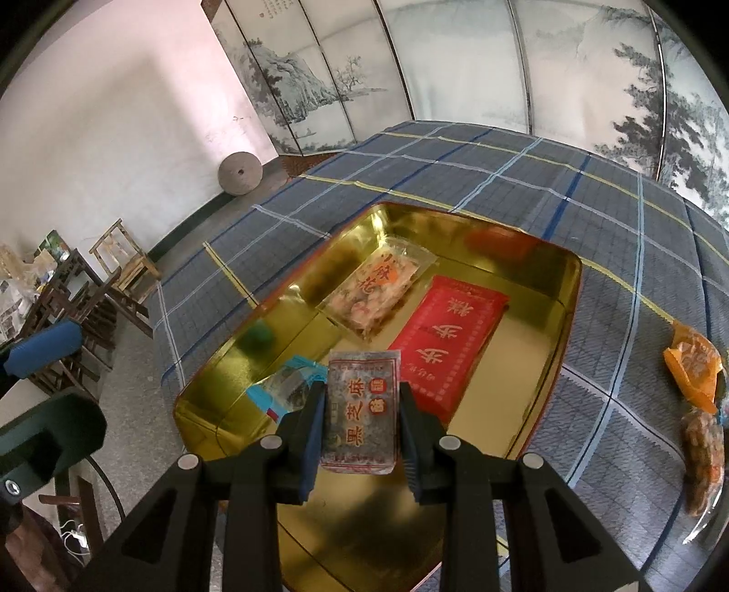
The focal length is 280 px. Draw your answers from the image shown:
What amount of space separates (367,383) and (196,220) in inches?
119.97

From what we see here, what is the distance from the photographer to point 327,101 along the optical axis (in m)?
1.209

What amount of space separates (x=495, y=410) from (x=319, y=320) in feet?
0.484

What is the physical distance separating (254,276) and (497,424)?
0.277 metres

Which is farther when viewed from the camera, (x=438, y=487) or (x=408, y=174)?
(x=408, y=174)

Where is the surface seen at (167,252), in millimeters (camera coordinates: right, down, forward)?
(-1969, -640, 2343)

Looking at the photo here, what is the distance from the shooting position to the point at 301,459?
73 mm

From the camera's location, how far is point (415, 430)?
85mm

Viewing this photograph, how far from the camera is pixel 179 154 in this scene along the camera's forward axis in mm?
1970

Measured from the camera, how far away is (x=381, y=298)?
0.201m

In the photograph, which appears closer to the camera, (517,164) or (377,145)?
(517,164)

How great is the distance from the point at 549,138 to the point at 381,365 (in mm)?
1049

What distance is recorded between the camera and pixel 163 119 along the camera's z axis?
5.431ft

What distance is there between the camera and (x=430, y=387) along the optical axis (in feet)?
0.493

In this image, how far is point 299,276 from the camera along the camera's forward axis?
0.199m

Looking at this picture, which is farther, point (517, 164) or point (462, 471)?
point (517, 164)

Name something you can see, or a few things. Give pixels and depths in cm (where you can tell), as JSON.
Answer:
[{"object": "grey-brown sesame packet", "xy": [365, 374], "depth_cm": 11.1}, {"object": "blue-ended packet", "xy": [287, 387], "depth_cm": 16.4}, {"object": "round millstone", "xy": [239, 173], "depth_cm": 237.5}, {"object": "red packet", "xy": [449, 337], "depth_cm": 16.6}, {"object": "orange packet", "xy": [693, 364]}, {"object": "gold tin tray", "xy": [515, 410], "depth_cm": 13.9}]

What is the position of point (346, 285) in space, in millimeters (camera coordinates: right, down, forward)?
(-10, -23, 212)
